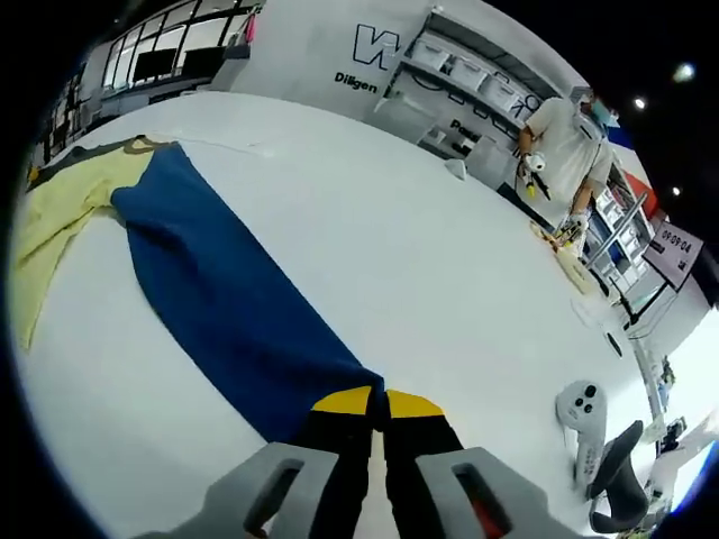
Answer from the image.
How far off is the deep blue panel seen at (x=225, y=292) from whoever took this picture?
Answer: The distance between the camera and the deep blue panel seen at (x=225, y=292) comes out to 12.7 centimetres.
Need depth of the spot at pixel (x=374, y=163) from the camera.
Answer: The range from the camera to the spot at pixel (x=374, y=163) is 41.4 centimetres.
Is the spot at pixel (x=270, y=358) more remote from the camera than the spot at pixel (x=354, y=234)?
Answer: No
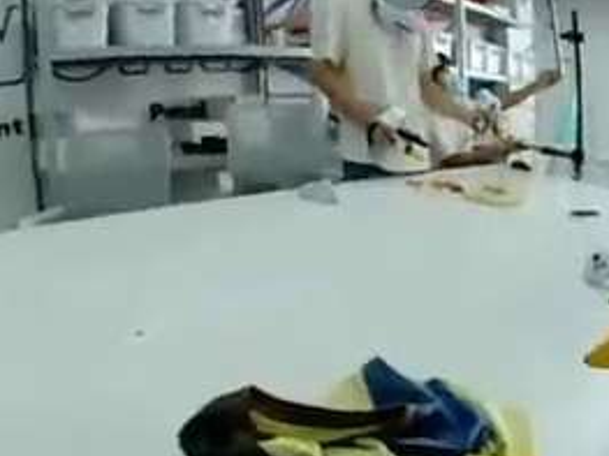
How far off is the white table seen at (x=77, y=322) from whoever took this picture?
Answer: The distance between the camera and the white table seen at (x=77, y=322) comes out to 55.8 centimetres.
Need depth of the spot at pixel (x=144, y=96) from the camera.
Answer: The range from the camera to the spot at pixel (x=144, y=96) is 271.6 centimetres.
Is the spot at pixel (x=473, y=40) more remote from the camera than the spot at pixel (x=429, y=313)?
Answer: Yes
